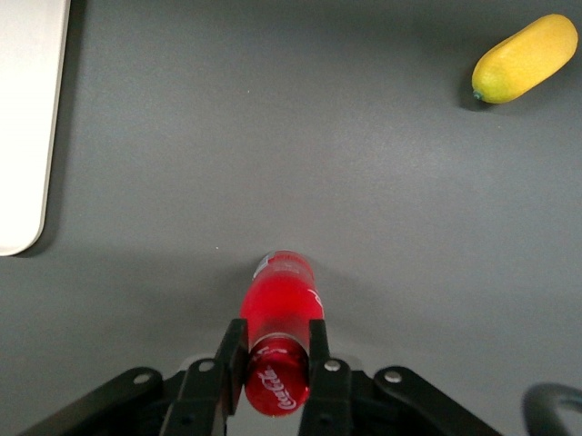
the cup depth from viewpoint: Not found.
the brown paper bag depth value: Not visible.
range to pixel (160, 184): 31.1 centimeters.
